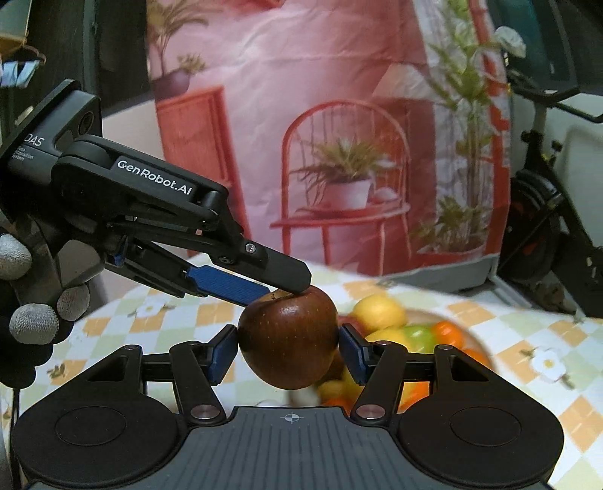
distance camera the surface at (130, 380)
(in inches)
approximately 2.5 inches
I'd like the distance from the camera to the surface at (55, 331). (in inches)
approximately 3.9 inches
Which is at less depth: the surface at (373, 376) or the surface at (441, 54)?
the surface at (373, 376)
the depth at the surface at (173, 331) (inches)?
approximately 14.0 inches
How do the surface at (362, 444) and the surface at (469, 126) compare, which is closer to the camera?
the surface at (362, 444)
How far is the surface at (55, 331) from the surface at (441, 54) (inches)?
approximately 43.0 inches
